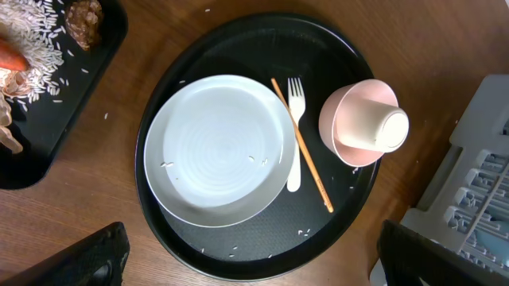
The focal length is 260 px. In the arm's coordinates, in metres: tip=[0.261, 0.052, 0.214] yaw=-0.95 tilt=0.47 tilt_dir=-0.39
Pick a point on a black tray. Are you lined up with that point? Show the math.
Black tray: pixel (280, 46)
Spot straight below the gripper: (178, 133)
Offset right in the picture ≈ 0.130 m
Offset up in the picture ≈ 0.104 m
Picture right, in the arm's axes = (cos(yaw), sin(yaw)) = (cos(-0.95), sin(-0.95)) = (0.582, -0.813)
Picture up, in the arm's axes = (-sin(yaw), cos(yaw)) = (0.813, 0.582)
Move = offset right * picture right + offset up * picture up = 0.130 * (0.582, -0.813) + 0.104 * (0.813, 0.582) = (0.160, -0.045) m
New position = tip + move = (0.261, 0.052) + (0.160, -0.045) = (0.421, 0.007) m
Distance to move = sqrt(0.160^2 + (-0.045)^2) = 0.166 m
Lined up (within 0.02 m)? 0.166 >= 0.02, so no
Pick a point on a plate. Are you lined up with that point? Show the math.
Plate: pixel (219, 145)
Spot straight below the gripper: (178, 133)
Offset right in the picture ≈ 0.050 m
Offset up in the picture ≈ -0.019 m
Picture right, in the arm's axes = (cos(yaw), sin(yaw)) = (cos(-0.95), sin(-0.95)) = (0.582, -0.813)
Picture up, in the arm's axes = (-sin(yaw), cos(yaw)) = (0.813, 0.582)
Move = offset right * picture right + offset up * picture up = 0.050 * (0.582, -0.813) + (-0.019) * (0.813, 0.582) = (0.014, -0.052) m
New position = tip + move = (0.261, 0.052) + (0.014, -0.052) = (0.275, 0.000) m
Distance to move = sqrt(0.014^2 + (-0.052)^2) = 0.054 m
Lined up (within 0.02 m)? 0.054 >= 0.02, so no
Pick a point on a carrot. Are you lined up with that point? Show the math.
Carrot: pixel (13, 60)
Spot straight below the gripper: (178, 133)
Offset right in the picture ≈ -0.134 m
Offset up in the picture ≈ 0.074 m
Picture right, in the arm's axes = (cos(yaw), sin(yaw)) = (cos(-0.95), sin(-0.95)) = (0.582, -0.813)
Picture up, in the arm's axes = (-sin(yaw), cos(yaw)) = (0.813, 0.582)
Move = offset right * picture right + offset up * picture up = -0.134 * (0.582, -0.813) + 0.074 * (0.813, 0.582) = (-0.018, 0.152) m
New position = tip + move = (0.261, 0.052) + (-0.018, 0.152) = (0.243, 0.204) m
Distance to move = sqrt((-0.018)^2 + 0.152^2) = 0.153 m
Lined up (within 0.02 m)? 0.153 >= 0.02, so no
